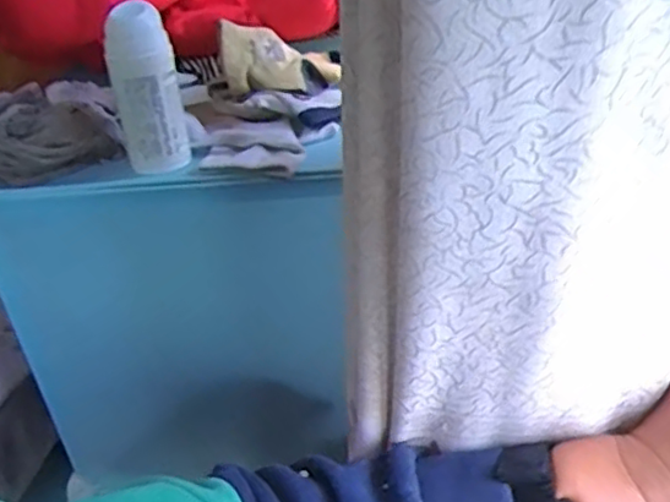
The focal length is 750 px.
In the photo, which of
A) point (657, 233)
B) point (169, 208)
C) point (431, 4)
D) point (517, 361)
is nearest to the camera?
point (431, 4)

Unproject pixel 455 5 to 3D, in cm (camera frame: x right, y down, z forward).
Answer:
(3.5, -7.1, 22.1)

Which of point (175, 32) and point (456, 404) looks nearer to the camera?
point (456, 404)

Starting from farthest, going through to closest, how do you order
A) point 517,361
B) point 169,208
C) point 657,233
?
point 169,208
point 517,361
point 657,233

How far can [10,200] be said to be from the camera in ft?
1.874

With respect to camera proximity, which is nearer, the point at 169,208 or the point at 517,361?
the point at 517,361

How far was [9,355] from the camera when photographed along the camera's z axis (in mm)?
1395

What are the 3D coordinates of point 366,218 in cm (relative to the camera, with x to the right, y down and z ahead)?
(1.3, -1.3, 30.8)

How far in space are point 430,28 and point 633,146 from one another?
83 mm

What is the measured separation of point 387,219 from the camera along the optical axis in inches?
11.80

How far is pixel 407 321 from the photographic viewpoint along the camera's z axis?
1.044 feet

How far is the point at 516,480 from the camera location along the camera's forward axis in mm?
339

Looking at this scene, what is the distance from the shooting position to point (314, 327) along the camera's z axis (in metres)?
0.777

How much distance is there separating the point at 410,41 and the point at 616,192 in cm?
9.3

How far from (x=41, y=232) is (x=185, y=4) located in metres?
0.233

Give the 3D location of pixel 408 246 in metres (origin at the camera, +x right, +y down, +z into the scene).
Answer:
(0.029, -0.002, 0.293)

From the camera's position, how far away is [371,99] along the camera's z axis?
10.83 inches

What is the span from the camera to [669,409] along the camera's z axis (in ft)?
1.140

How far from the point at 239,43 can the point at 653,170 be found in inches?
16.34

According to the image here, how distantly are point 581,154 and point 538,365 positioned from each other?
0.109 metres

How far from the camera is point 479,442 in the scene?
0.371m

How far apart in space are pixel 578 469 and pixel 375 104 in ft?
0.623
